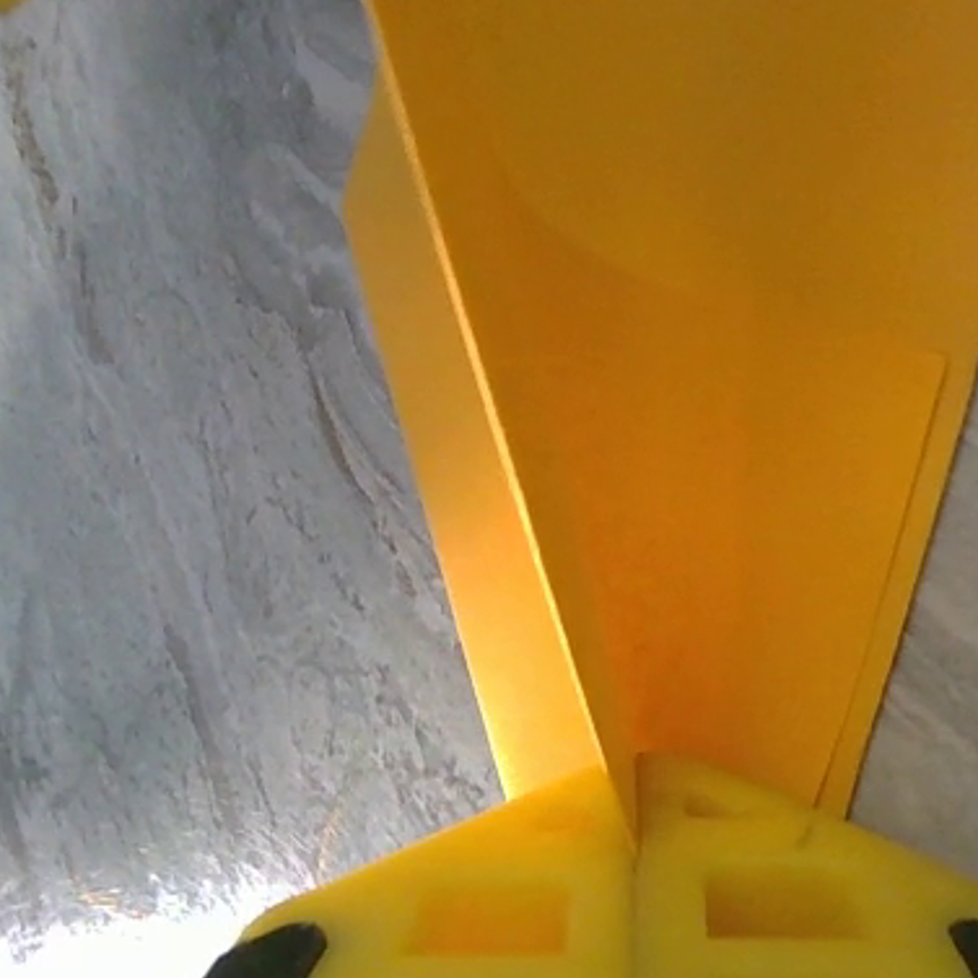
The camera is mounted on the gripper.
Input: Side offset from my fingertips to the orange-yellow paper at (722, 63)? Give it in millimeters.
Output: Right 7 millimeters
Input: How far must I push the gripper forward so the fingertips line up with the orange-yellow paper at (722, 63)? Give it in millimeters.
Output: Approx. 22 millimeters
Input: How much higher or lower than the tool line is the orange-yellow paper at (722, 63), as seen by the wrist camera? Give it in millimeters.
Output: Up 63 millimeters
